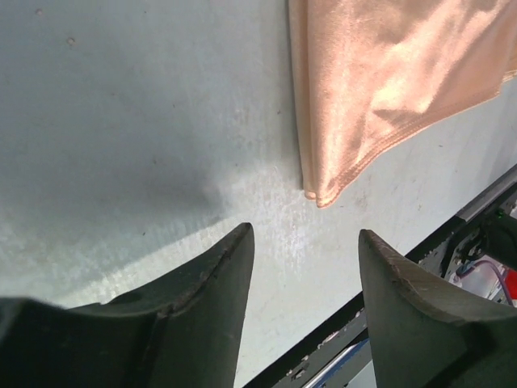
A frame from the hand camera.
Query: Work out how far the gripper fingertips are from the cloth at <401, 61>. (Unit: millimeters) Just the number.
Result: 109
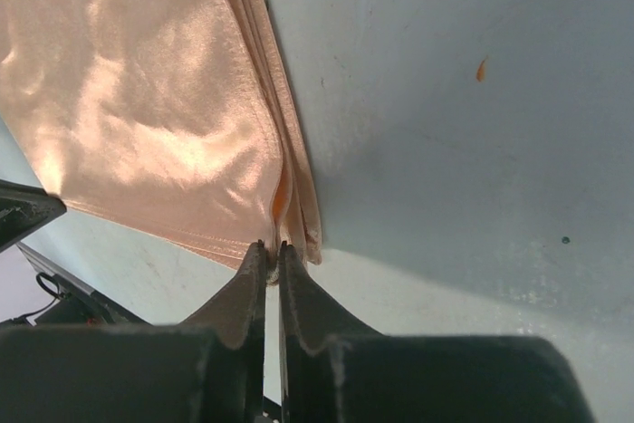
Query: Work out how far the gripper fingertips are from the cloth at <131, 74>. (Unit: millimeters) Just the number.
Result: 95
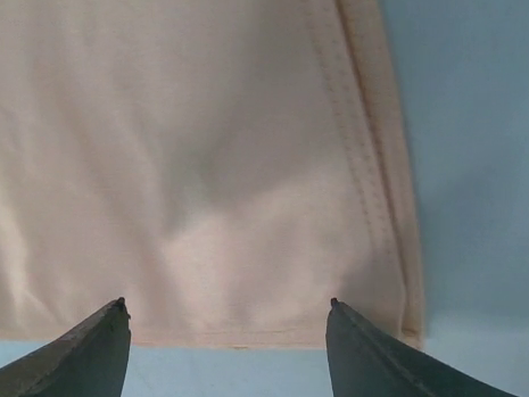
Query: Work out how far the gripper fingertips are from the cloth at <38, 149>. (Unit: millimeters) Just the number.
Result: 90
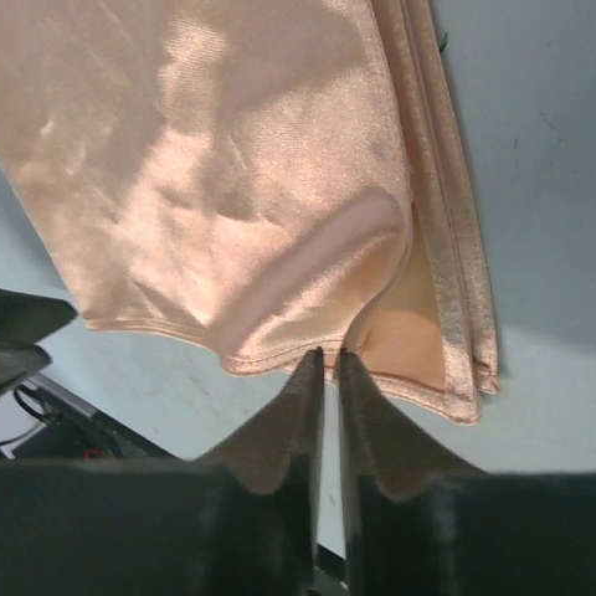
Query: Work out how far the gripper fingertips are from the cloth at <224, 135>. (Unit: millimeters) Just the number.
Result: 76
